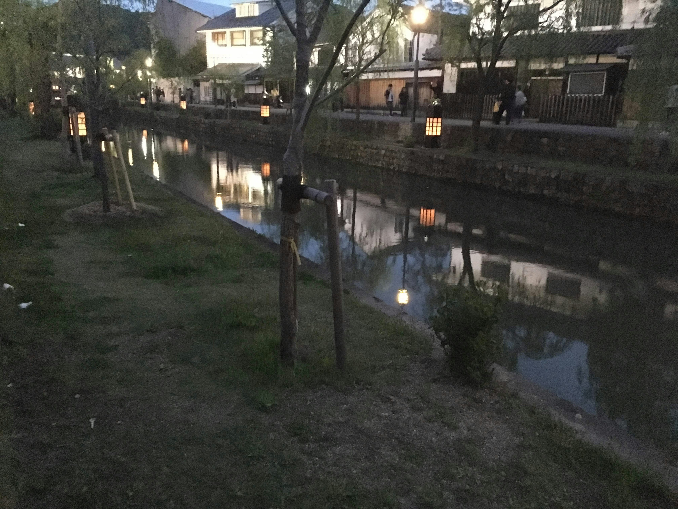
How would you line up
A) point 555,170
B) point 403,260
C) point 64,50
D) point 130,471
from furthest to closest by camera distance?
1. point 555,170
2. point 64,50
3. point 403,260
4. point 130,471

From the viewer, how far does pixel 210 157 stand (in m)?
24.0

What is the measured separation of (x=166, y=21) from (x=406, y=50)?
31719 millimetres

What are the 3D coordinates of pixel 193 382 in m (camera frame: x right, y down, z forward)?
(-1.15, 1.01, 4.20)

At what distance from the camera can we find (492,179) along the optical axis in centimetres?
1638

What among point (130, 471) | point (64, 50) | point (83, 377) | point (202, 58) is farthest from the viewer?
point (202, 58)

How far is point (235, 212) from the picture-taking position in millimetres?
13094

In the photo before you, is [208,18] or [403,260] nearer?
[403,260]

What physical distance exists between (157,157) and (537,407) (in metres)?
22.0

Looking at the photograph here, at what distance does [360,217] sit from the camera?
13.3 metres

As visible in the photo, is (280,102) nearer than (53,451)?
No

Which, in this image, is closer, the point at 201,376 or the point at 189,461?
the point at 189,461

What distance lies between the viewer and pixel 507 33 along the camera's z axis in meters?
16.2

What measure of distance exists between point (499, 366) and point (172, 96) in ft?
179

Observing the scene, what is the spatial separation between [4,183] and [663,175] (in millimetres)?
15756

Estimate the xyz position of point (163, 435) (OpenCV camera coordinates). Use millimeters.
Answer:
(-1152, 1187, 3477)

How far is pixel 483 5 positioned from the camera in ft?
53.1

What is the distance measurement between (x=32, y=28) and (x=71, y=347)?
49.5ft

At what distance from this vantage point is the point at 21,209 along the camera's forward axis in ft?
32.4

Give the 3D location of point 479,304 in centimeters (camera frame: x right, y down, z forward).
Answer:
(112, 40, 421)

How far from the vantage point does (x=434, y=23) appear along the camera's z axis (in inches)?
762

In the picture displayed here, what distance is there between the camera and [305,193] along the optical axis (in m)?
4.03

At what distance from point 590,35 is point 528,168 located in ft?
29.7
